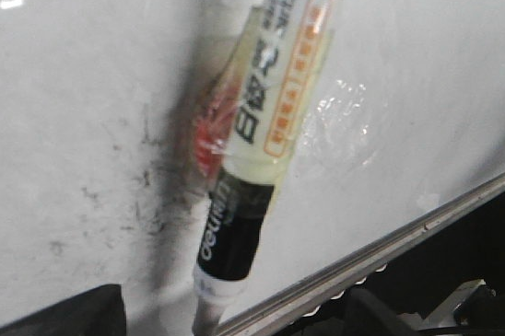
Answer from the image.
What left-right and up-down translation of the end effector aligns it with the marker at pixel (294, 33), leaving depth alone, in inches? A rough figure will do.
0 in right; 3 in up.
